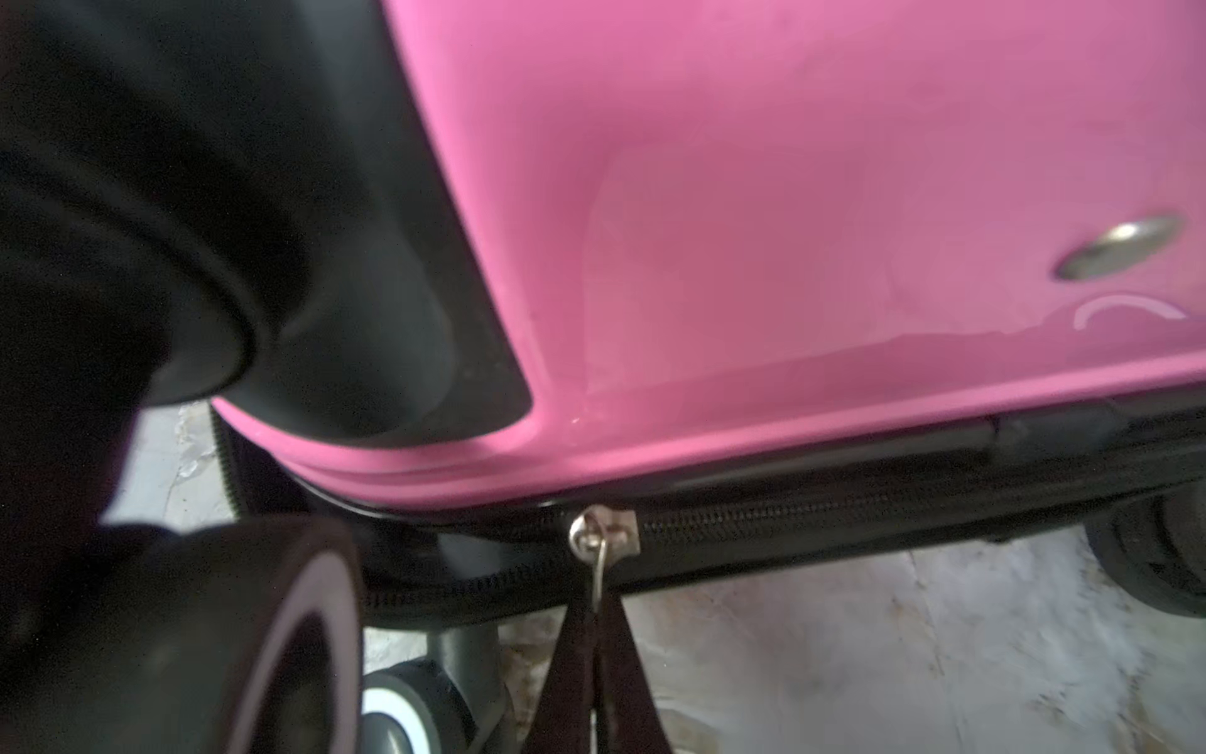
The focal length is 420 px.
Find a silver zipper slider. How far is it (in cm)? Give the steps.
Location: (617, 538)
Edge pixels: (583, 562), (639, 541)
Span in pixels = √((639 - 583)² + (562 - 541)²) = 60 px
Actual span ≈ 1.3 cm
Depth = focal length × actual span / span in pixels = 420 × 1.3 / 60 = 9.1 cm
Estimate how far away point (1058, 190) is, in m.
0.053
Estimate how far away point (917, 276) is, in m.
0.060
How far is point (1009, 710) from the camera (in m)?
0.173
